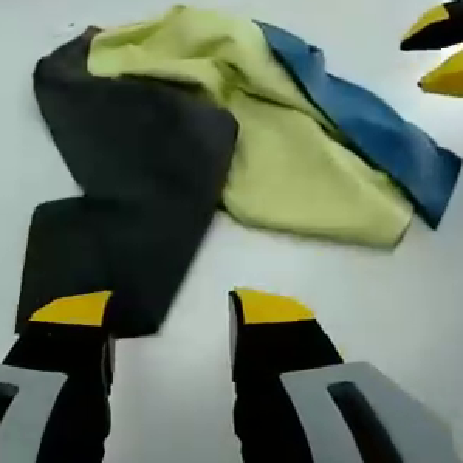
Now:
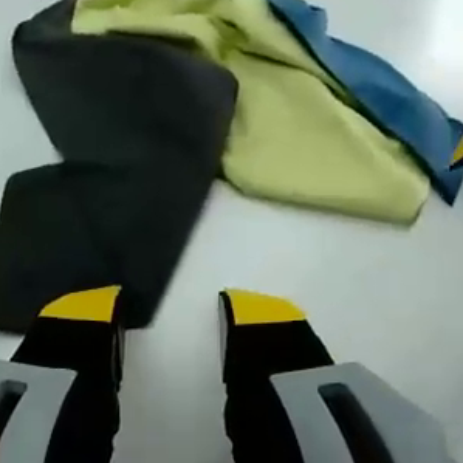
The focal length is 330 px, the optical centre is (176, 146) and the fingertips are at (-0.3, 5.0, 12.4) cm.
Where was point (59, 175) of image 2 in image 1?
[81, 209]
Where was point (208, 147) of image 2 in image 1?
[210, 182]
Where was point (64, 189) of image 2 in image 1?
[84, 219]
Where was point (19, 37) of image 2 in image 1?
[39, 73]
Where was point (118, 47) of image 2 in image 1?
[131, 91]
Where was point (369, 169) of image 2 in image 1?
[356, 200]
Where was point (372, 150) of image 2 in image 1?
[359, 183]
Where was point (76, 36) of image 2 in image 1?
[92, 77]
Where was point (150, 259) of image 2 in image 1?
[159, 283]
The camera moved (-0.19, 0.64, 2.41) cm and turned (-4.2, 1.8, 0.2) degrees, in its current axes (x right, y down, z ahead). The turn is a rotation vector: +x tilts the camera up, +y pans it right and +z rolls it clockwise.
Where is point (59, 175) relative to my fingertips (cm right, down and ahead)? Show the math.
Same point in image 1: (81, 209)
Lens distortion: too large to triangulate
Estimated depth ≈ 16.1 cm
Right of the camera ≈ -6.0 cm
Down from the camera ≈ 1.5 cm
From the fingertips = (right, down, depth) - fingertips = (-6.0, 1.5, 16.1) - (-0.3, 5.0, 12.4) = (-5.7, -3.5, 3.7) cm
Would closing now pinch that exact spot? no
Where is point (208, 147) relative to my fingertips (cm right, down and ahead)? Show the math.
Same point in image 1: (210, 182)
Lens distortion: small
Corrected for the turn = (210, 182) rotated by (4.2, -1.8, -0.2) degrees = (199, 158)
Parallax in y = 158 - 147 = 11 px
Pixels from centre = 158 - 146 = 12 px
Depth = (focal length × move down - pixels from centre × move ahead) / parallax = (330 × 0.64 - 12 × 2.41) / 11 = (211.2 - 28.92) / 11 = 182.28 / 11 = 16.6 cm
Right of the camera = (x - centre x) × depth / focal length = (208 - 176) × 16.6 / 330 = 1.6 cm
Down from the camera = (y - centre y) × depth / focal length = (147 - 146) × 16.6 / 330 = 0.1 cm
From the fingertips = (right, down, depth) - fingertips = (1.6, 0.1, 16.6) - (-0.3, 5.0, 12.4) = (1.9, -4.9, 4.2) cm
Would closing now pinch that exact spot? no
